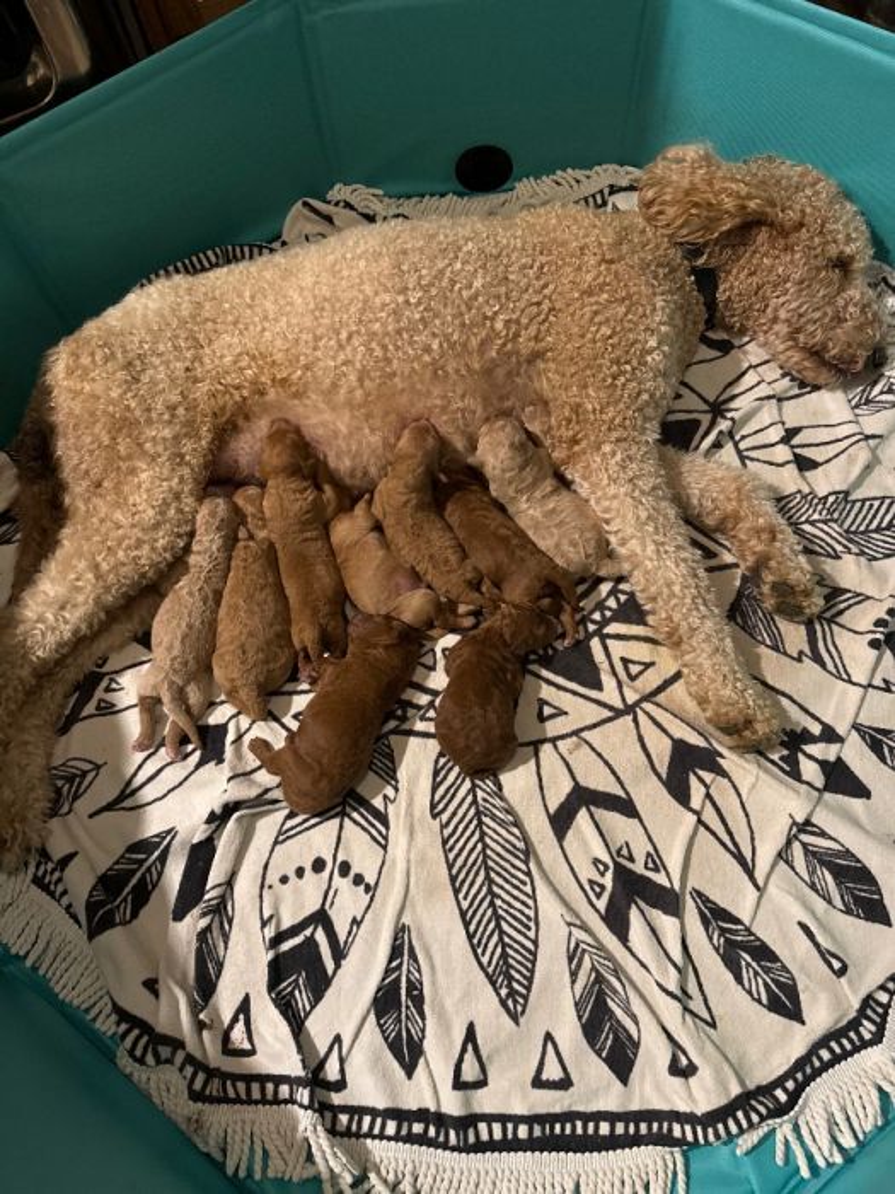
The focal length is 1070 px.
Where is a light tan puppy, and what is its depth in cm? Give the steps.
Location: (188, 633)
Endpoints: (167, 753), (222, 497)
Size in the image = √((222 − 167)² + (753 − 497)²) = 262 px
Physical size ≈ 22.0 cm
Distance = focal length × physical size / size in the image = 1070 × 22.0 / 262 = 89.8 cm
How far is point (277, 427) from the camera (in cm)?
94.2
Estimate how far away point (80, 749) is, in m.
0.905
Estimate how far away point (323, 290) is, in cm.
93.2
